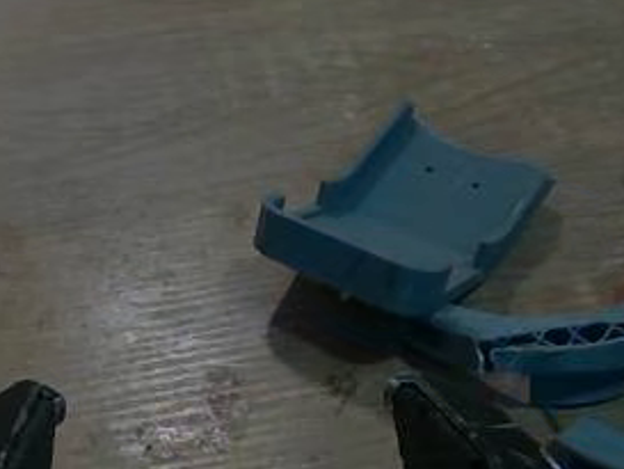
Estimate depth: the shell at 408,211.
That's 25.8 cm.

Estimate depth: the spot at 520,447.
That's 9.1 cm.

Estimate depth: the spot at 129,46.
That's 34.4 cm.

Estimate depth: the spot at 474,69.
That's 32.2 cm.

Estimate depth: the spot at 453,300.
That's 23.5 cm.

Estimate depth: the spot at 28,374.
That's 21.8 cm.

